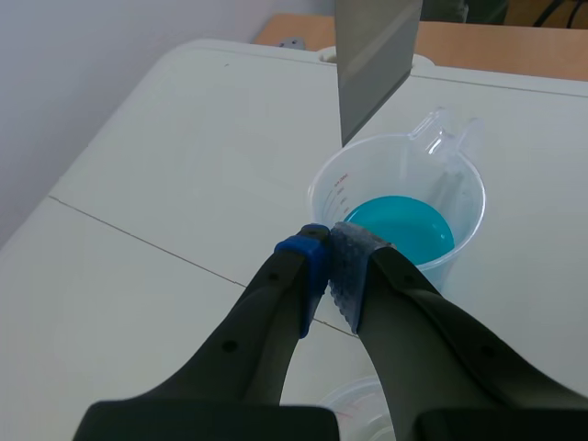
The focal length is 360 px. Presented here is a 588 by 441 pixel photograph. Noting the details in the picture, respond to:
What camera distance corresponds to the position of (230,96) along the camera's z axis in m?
0.410

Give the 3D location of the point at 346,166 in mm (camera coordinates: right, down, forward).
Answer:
(32, -39, 233)

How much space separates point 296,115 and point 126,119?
222mm

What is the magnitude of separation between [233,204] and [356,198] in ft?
0.414

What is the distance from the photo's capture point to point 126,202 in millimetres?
371

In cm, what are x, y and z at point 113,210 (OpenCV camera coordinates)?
(-18.9, -1.7, 36.9)

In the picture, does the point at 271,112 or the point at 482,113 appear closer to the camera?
the point at 482,113

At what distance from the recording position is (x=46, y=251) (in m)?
0.367

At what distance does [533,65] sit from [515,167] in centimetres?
44.9

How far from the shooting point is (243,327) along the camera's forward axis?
7.3cm

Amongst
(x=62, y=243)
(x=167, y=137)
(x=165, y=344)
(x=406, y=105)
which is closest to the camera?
(x=165, y=344)

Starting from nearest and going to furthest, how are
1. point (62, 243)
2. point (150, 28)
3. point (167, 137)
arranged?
point (62, 243)
point (167, 137)
point (150, 28)

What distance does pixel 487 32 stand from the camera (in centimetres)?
65.9

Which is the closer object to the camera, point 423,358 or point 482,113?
point 423,358

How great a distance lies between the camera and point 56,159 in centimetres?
53.8

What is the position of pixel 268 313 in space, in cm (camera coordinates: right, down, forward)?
(-0.6, 1.8, 7.7)

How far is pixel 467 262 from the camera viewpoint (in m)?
0.252

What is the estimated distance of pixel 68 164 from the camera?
21.84 inches

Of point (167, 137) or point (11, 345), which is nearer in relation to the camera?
point (11, 345)

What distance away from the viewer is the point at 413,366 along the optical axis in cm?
8.0

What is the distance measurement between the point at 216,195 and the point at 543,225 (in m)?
0.268

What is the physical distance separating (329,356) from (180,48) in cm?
45.4

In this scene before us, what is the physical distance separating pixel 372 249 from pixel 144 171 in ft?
1.130
